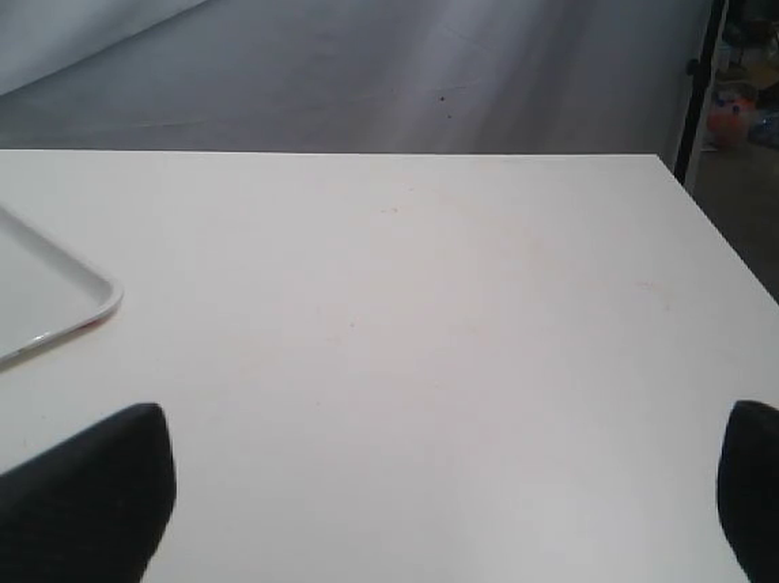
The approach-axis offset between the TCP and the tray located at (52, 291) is 34.1 cm.
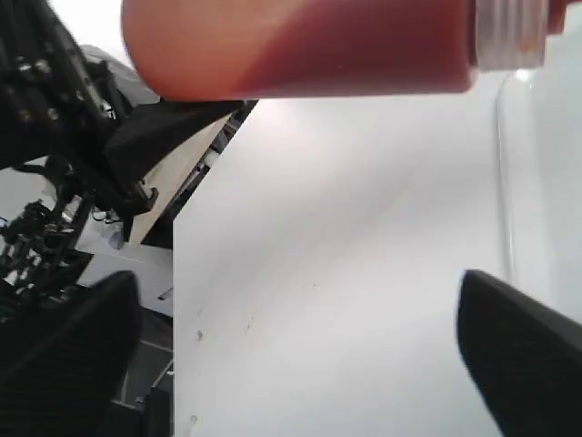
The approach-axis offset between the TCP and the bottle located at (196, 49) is 6.6 cm.
